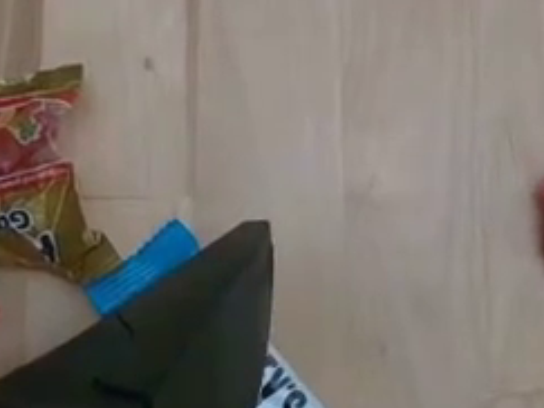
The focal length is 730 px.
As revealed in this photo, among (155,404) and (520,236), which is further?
(520,236)

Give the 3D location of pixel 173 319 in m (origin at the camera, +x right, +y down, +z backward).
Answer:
(-0.009, 0.011, -0.075)

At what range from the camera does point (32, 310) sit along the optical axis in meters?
0.221

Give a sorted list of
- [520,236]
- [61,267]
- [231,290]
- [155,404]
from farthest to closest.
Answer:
[520,236] > [61,267] > [231,290] > [155,404]

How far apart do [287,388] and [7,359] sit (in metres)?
0.079

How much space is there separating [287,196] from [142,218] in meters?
0.044

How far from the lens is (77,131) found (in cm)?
22.7

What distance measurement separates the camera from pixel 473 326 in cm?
23.1

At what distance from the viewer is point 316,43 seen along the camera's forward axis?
23.5cm

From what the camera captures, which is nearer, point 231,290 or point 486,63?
point 231,290

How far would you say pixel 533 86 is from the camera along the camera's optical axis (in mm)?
240

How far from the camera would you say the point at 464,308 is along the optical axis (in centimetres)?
23.1

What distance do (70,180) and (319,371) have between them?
92 mm

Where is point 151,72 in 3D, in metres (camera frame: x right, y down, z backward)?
(-0.037, -0.041, -0.230)

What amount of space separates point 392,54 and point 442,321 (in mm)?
88

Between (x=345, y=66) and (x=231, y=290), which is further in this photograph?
(x=345, y=66)

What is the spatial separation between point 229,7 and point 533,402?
0.160 metres

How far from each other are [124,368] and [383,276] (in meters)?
0.171

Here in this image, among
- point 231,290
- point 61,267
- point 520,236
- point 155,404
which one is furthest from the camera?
point 520,236

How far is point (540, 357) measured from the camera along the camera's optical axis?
0.760 feet

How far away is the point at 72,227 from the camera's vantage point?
8.33 inches

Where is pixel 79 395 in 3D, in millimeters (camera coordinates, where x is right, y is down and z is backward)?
(-15, 15, -62)

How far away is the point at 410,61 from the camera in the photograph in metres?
0.237
